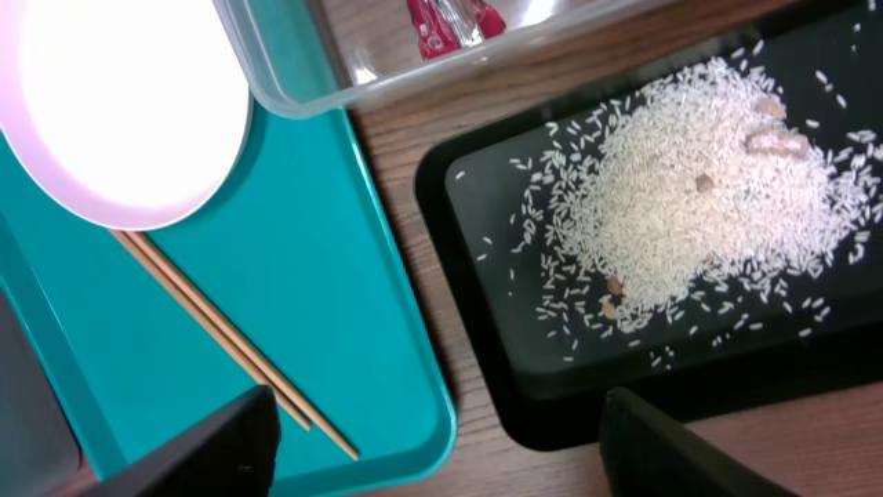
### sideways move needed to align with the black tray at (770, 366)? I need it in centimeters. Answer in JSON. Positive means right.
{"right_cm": 19.4}

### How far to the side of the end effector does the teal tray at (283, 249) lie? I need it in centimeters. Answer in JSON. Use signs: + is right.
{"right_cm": -10.5}

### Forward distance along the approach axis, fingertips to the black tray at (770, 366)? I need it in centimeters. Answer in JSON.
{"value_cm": 13.7}

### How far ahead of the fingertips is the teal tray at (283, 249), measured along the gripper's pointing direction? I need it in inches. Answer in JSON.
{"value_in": 7.9}

